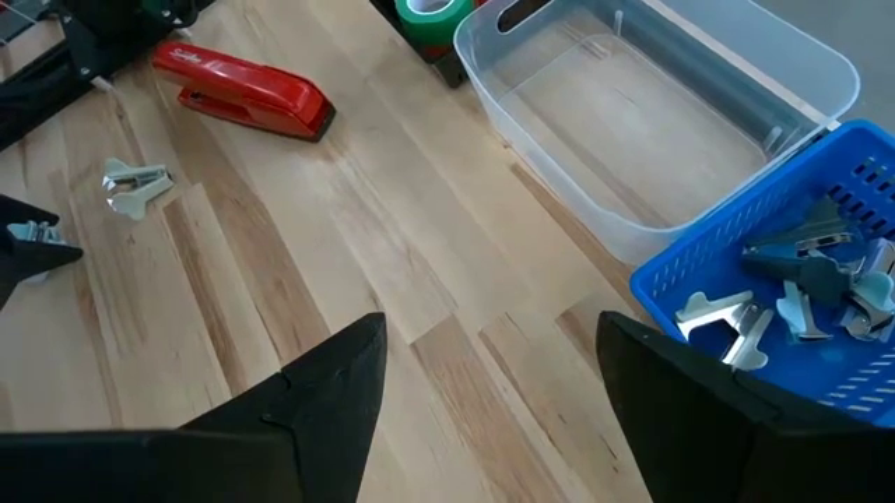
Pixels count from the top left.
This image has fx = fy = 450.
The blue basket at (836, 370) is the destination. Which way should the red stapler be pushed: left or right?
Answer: right
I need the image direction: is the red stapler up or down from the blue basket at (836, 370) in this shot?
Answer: up
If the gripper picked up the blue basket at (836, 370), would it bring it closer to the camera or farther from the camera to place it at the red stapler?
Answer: farther
